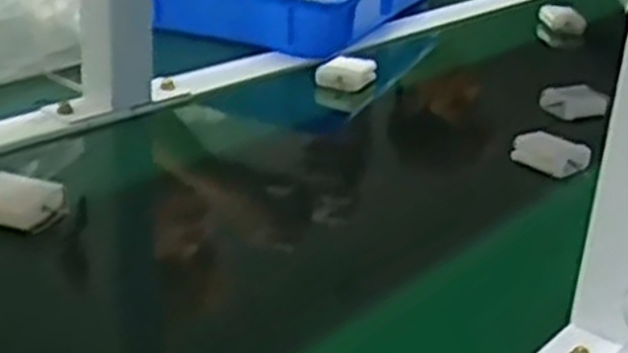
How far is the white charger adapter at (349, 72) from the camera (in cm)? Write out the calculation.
Edge pixels: (315, 71), (376, 78)
Physical size ≈ 5.7 cm
Size in the image = sqrt((376 - 315)^2 + (78 - 71)^2) = 61 px
Focal length ≈ 940 px
Depth = focal length * physical size / size in the image = 940 * 5.7 / 61 = 87.8 cm
